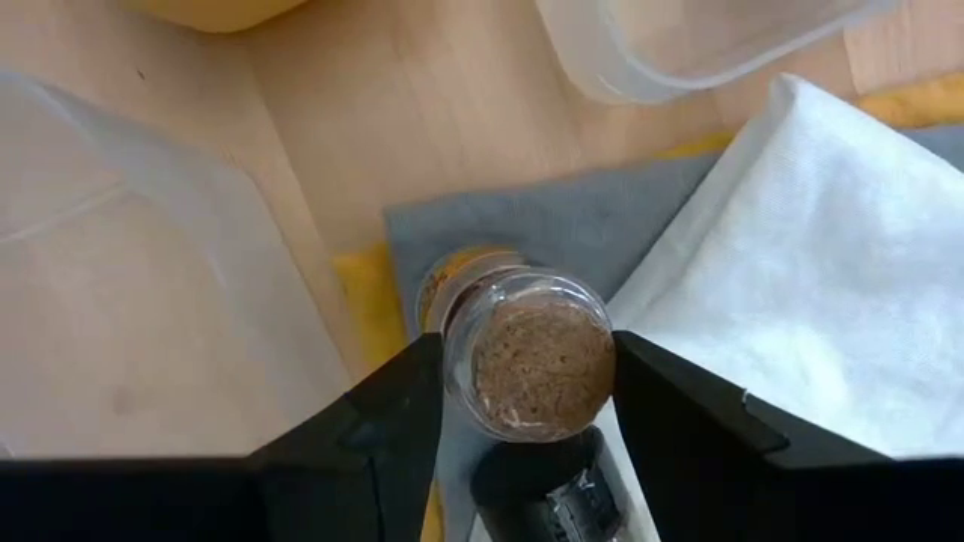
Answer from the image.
> How much does the wrist need to advance for the fingertips to be even with the cloth at x=912, y=104?
a) 39 mm
b) 9 mm
c) 19 mm
d) 82 mm
d
> What move in the gripper's own frame would carry the fingertips to the jar at x=520, y=321?
2 mm left, 11 mm up and 4 mm back
> In the gripper's own frame, what is the left/right and up/down move toward the cloth at x=912, y=104?
a) 139 mm left and 51 mm down
b) 139 mm right and 51 mm up
c) 139 mm left and 51 mm up
d) 139 mm right and 51 mm down
b
